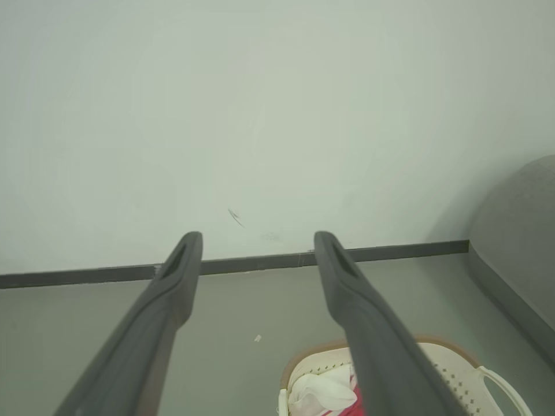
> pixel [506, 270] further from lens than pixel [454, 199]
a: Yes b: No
b: No
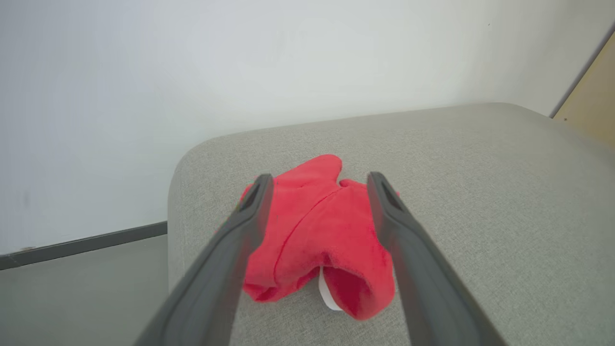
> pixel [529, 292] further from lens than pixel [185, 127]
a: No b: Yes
a: No
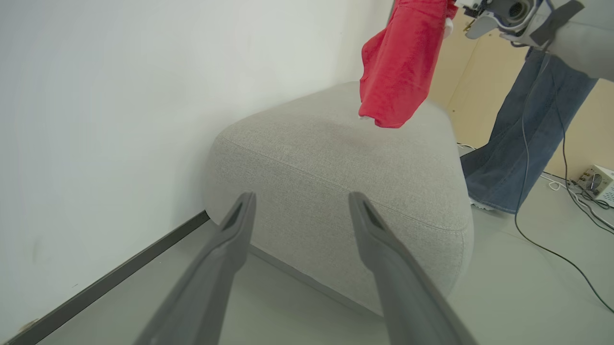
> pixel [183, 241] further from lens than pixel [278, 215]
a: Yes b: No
a: Yes
